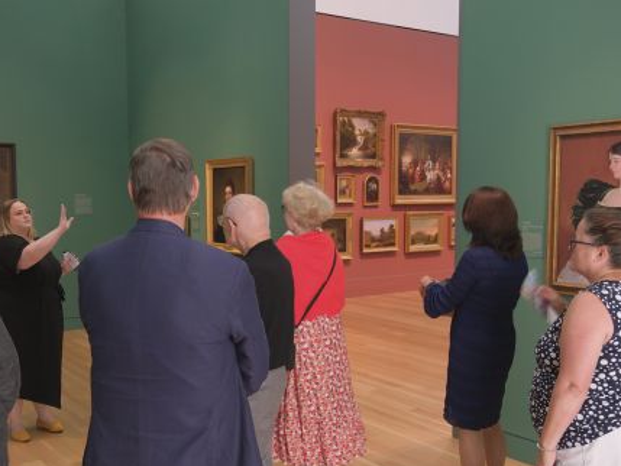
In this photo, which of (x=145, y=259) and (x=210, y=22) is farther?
(x=210, y=22)

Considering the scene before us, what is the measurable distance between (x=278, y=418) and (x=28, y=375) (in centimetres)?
277

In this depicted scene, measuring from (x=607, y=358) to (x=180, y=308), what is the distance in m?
1.72

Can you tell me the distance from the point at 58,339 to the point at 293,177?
309cm

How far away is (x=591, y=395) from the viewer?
284 cm

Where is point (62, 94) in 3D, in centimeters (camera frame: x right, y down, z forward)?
(-378, -211, 1045)

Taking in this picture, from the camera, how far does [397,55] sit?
1442 cm

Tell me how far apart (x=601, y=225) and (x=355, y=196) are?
11.0 m

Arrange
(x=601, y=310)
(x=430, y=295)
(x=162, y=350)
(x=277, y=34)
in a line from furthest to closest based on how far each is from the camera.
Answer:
(x=277, y=34) → (x=430, y=295) → (x=601, y=310) → (x=162, y=350)

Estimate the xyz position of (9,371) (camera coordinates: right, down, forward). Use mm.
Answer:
(-1069, 491, 2387)

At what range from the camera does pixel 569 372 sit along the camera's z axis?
2.78 meters

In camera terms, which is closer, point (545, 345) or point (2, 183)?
point (545, 345)

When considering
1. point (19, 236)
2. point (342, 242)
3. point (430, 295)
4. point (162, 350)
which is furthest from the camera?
point (342, 242)

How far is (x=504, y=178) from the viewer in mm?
5694

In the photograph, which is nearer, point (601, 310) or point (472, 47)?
point (601, 310)

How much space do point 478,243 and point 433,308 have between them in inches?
18.2

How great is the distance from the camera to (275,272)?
11.2ft

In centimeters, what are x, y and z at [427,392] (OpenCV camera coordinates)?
(125, 171, 750)

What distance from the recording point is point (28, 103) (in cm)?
1016

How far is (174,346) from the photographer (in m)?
2.18

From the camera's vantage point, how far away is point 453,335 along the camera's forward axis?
4.28 meters

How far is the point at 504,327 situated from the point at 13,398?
2.79 meters

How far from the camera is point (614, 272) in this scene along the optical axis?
2885mm
